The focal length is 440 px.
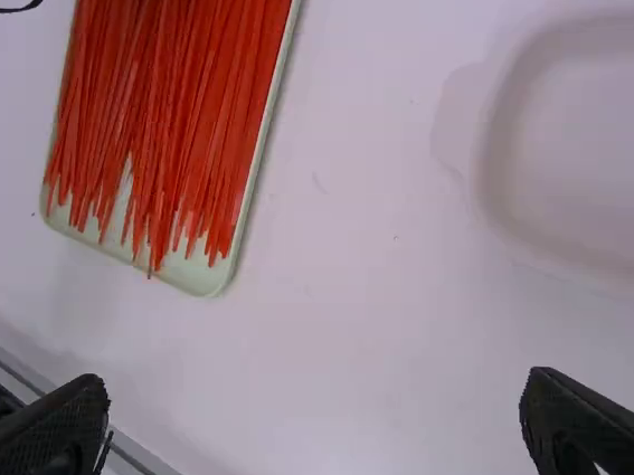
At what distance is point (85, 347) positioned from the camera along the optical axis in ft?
1.490

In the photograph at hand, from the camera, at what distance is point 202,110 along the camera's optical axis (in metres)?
0.375

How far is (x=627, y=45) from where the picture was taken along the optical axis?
0.240 meters

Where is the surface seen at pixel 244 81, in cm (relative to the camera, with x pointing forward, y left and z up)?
(35.3, 5.9, 12.7)

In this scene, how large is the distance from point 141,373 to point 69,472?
0.368m

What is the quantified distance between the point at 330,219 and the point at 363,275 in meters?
0.049

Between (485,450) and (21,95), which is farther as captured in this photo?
(21,95)

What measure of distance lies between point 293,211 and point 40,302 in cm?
33.8

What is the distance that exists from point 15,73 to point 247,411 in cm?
47.0

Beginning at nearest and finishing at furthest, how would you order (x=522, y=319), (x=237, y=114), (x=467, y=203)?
1. (x=467, y=203)
2. (x=522, y=319)
3. (x=237, y=114)

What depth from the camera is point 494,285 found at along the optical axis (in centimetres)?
28.1

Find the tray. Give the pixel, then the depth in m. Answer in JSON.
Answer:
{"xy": [195, 278], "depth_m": 0.386}

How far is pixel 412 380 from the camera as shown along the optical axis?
305 mm

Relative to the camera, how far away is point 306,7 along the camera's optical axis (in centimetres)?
33.9

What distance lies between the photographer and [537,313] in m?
0.271

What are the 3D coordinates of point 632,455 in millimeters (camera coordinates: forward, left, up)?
(64, -46, -32)

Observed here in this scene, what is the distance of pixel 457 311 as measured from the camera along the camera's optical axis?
0.956 feet

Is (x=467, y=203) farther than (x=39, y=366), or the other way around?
(x=39, y=366)
